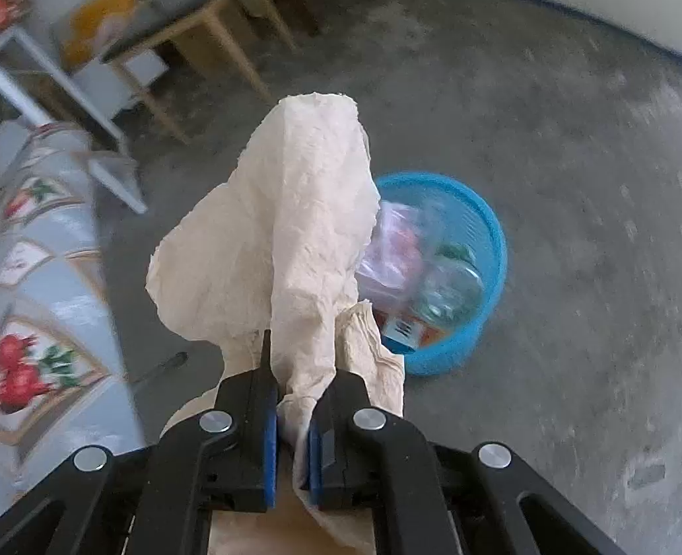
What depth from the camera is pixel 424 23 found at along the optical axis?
1.03m

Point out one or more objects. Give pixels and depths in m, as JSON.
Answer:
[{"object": "blue basket", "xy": [490, 281], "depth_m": 0.421}]

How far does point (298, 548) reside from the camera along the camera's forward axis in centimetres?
8.5

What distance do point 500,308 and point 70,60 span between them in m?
2.08

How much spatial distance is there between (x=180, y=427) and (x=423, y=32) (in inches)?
48.29

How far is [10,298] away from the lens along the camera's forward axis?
10.86 inches

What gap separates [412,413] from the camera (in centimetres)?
58.3

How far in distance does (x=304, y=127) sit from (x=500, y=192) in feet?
2.15

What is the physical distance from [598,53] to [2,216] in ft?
4.08

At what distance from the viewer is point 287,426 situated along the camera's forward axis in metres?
0.09

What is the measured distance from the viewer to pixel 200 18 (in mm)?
778

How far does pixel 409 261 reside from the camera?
41.2 cm

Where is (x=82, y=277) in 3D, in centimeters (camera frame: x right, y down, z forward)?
(-25.2, 0.4, 34.2)

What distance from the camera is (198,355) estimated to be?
78.7cm

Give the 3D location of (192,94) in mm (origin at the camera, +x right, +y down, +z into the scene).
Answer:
(-559, -700, 1371)

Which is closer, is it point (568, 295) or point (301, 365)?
point (301, 365)

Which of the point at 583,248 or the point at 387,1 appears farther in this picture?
the point at 387,1

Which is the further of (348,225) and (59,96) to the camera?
(59,96)
